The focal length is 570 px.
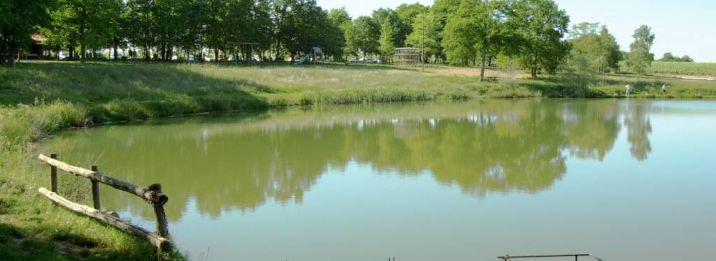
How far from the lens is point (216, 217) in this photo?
9.37 m

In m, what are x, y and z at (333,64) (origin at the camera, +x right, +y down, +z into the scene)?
(-2.61, -6.90, 59.31)

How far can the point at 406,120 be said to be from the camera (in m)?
25.8

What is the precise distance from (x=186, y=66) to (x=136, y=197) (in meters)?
28.2

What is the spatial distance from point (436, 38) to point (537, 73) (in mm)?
17046

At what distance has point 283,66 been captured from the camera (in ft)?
163

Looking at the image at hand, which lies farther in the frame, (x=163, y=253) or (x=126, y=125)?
(x=126, y=125)

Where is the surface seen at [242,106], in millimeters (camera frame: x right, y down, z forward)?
(-5844, -1226, 28672)

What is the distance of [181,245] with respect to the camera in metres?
7.91

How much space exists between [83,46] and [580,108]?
1270 inches

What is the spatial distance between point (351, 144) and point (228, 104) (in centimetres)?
1185

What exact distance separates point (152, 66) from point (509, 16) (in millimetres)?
25477

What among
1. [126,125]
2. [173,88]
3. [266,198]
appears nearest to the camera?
[266,198]

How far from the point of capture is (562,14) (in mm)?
44125

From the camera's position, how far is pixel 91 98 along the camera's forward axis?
933 inches

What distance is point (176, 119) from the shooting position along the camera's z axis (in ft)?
78.5

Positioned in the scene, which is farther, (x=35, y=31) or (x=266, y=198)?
(x=35, y=31)

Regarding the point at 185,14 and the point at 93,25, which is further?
the point at 185,14

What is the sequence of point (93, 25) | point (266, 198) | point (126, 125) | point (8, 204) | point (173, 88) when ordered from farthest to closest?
point (93, 25), point (173, 88), point (126, 125), point (266, 198), point (8, 204)

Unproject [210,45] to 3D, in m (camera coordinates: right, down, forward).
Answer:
(-13.97, -8.04, 53.72)

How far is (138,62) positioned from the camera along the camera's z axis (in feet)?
146

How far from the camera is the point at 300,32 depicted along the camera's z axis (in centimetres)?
6231

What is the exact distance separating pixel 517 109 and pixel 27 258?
29.0 meters
